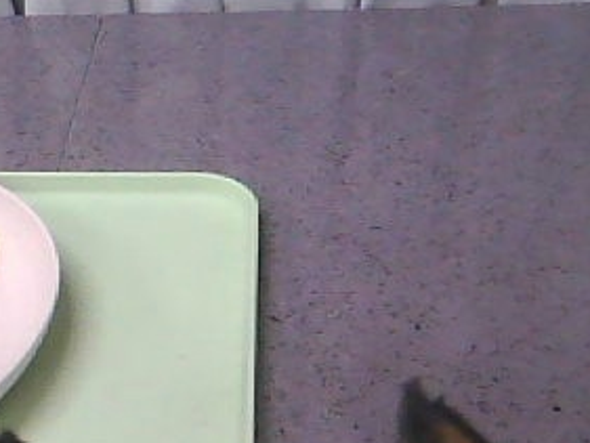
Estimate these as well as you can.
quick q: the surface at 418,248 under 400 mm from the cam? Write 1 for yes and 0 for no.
0
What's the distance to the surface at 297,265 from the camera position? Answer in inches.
20.1
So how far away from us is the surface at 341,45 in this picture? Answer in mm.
716
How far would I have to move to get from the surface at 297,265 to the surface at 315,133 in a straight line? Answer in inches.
5.1
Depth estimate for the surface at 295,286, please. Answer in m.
0.497
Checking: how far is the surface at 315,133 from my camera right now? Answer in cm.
61.7
